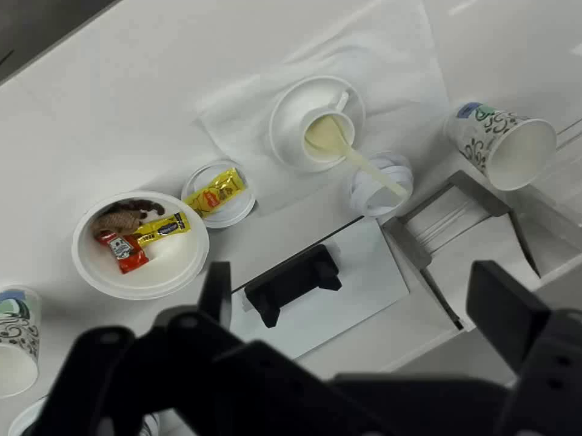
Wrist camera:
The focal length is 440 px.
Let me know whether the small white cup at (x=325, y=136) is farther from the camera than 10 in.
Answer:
Yes.
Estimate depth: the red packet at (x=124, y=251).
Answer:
About 20.7 in.
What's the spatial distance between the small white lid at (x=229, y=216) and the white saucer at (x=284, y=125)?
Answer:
About 5.3 in.
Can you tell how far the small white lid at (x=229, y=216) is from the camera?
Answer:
About 22.1 in.
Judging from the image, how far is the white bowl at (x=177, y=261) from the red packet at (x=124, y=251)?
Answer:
About 2.6 in.
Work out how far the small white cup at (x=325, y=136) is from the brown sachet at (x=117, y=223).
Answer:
About 10.2 in.
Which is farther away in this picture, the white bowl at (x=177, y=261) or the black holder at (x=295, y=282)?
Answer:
The black holder.
